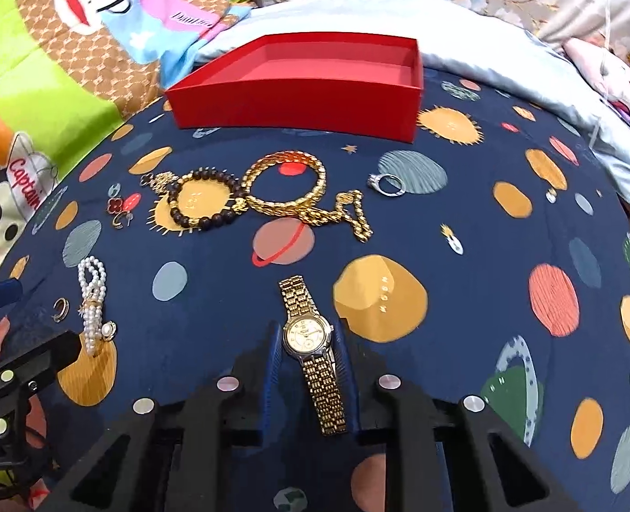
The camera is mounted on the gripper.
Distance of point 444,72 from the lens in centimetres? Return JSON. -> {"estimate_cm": 32.4}
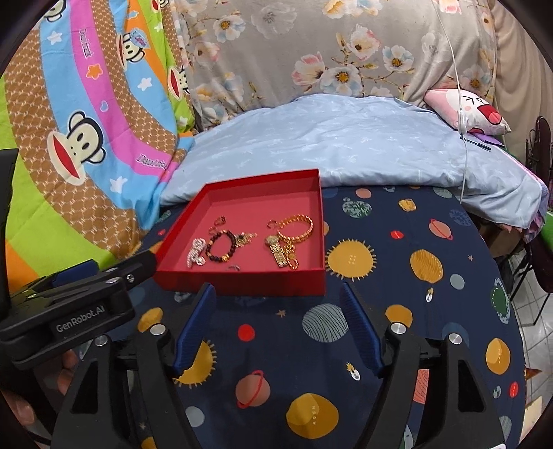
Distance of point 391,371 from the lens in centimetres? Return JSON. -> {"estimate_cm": 5.1}
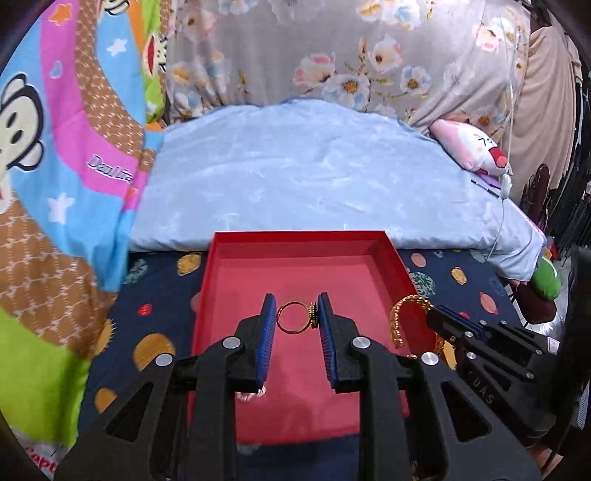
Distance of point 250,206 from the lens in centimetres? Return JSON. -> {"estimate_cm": 36.0}
